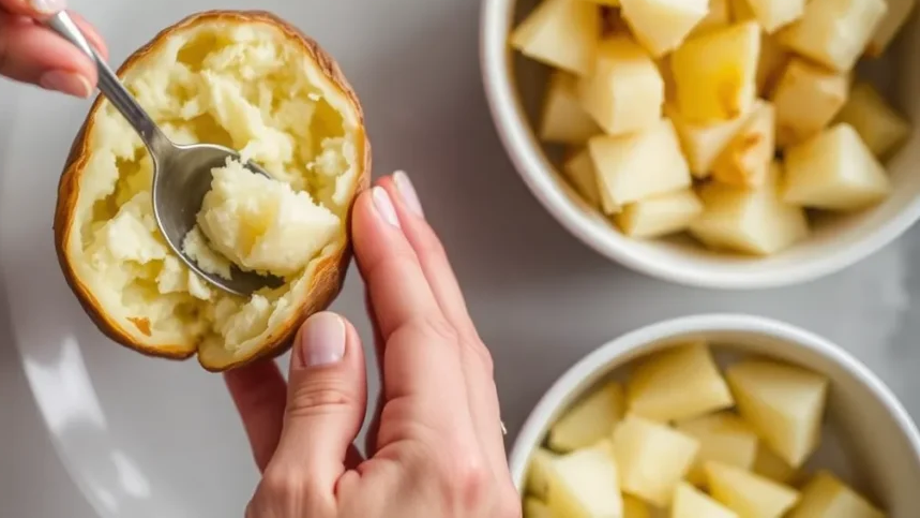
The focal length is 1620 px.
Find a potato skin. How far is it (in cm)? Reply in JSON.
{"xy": [319, 278], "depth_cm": 41.7}
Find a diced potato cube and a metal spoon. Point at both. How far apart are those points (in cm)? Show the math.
Diced potato cube: at (749, 218), depth ≈ 46.1 cm
Metal spoon: at (170, 167), depth ≈ 42.7 cm
Offset across the image ≈ 16.1 cm
Depth offset = 46.1 - 42.7 = 3.4 cm
Straight-line distance = √(offset across the image² + depth offset²) = √(16.1² + 3.4²) = 16.5 cm
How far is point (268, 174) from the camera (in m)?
0.43
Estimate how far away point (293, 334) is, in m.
0.42
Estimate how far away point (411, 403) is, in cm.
41.1
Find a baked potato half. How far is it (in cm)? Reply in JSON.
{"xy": [236, 113], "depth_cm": 43.2}
